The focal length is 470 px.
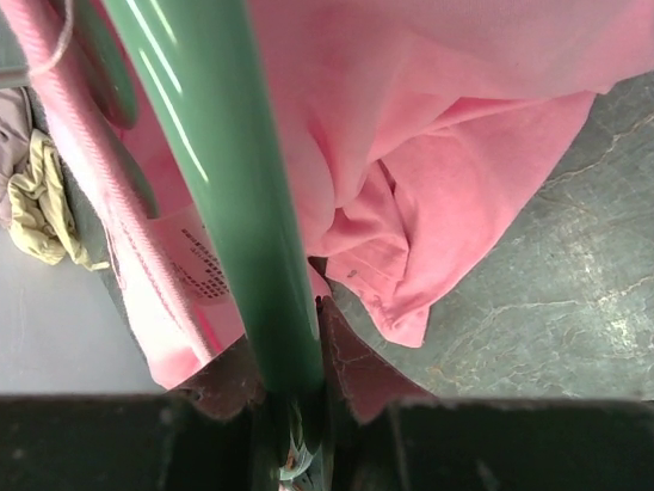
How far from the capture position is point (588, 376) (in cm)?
28.6

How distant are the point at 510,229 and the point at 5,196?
2.433 feet

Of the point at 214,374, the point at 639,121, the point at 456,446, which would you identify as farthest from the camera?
the point at 639,121

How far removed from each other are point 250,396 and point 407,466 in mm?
47

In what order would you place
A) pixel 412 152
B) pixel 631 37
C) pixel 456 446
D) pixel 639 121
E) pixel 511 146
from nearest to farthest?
pixel 456 446 < pixel 631 37 < pixel 639 121 < pixel 511 146 < pixel 412 152

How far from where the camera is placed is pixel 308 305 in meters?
0.081

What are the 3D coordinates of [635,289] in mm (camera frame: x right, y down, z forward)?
(166, 24, 255)

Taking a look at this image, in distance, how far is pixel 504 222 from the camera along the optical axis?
0.287m

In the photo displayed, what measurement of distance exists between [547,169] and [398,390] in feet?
0.735

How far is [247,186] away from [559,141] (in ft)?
0.780

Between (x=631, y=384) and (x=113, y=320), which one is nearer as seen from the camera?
(x=631, y=384)

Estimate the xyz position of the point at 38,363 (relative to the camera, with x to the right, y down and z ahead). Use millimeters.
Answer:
(-478, 196, 741)

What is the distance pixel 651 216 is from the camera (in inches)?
9.46

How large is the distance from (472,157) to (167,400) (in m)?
0.270

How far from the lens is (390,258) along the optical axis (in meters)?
0.339

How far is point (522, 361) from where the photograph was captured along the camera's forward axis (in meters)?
0.312

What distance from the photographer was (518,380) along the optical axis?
31.9 centimetres

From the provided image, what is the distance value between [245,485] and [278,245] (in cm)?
3.3

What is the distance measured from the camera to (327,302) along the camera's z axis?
0.141 meters

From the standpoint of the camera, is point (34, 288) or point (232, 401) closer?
point (232, 401)

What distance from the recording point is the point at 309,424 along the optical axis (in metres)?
0.100

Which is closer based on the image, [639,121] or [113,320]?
[639,121]

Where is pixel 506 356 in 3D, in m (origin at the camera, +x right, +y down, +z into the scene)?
(0.122, 0.076, 0.319)
